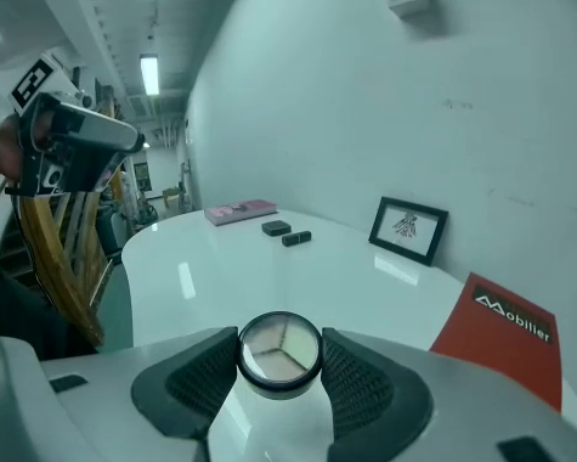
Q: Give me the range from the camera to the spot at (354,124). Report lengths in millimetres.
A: 448
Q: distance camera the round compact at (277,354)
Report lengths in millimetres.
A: 91
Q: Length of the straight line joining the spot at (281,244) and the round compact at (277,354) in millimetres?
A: 341
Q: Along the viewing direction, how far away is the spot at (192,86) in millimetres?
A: 2186
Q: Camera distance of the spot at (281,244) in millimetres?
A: 430
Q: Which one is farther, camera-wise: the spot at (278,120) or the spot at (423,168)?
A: spot at (278,120)
